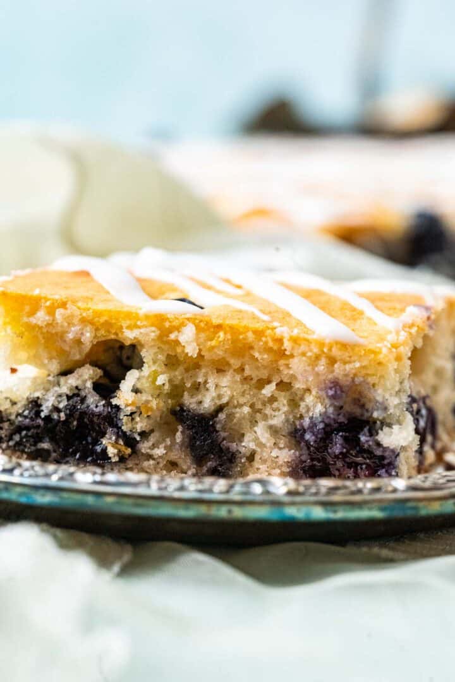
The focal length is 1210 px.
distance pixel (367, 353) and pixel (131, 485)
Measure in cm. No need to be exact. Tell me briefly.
Going straight from pixel (367, 353) to pixel (131, 485) covers 4 centimetres.

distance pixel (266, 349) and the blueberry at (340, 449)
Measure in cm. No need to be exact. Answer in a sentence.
Going straight from pixel (266, 349) to the blueberry at (340, 449) covers 2 centimetres.

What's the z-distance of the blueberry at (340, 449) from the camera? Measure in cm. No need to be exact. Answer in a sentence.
The photo places the blueberry at (340, 449) at a depth of 18 centimetres.

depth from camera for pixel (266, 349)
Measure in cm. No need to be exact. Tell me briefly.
The camera's distance to pixel (266, 349) comes out to 18 centimetres.

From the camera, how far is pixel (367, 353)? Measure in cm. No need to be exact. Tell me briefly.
The camera's distance to pixel (367, 353) comes out to 18 centimetres.

